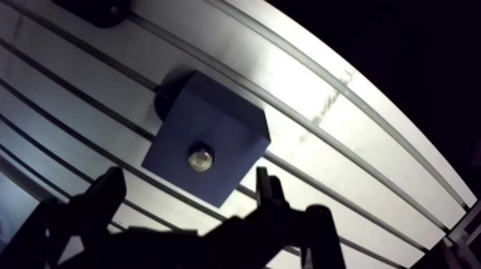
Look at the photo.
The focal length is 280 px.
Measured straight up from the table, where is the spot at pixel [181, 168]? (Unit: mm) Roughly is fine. 71 millimeters
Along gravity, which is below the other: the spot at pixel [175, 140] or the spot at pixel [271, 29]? the spot at pixel [271, 29]
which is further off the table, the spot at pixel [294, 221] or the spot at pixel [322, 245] the spot at pixel [322, 245]
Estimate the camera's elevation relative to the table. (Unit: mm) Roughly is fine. 250 millimeters
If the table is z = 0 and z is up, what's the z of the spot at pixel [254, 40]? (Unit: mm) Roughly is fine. 0 millimeters
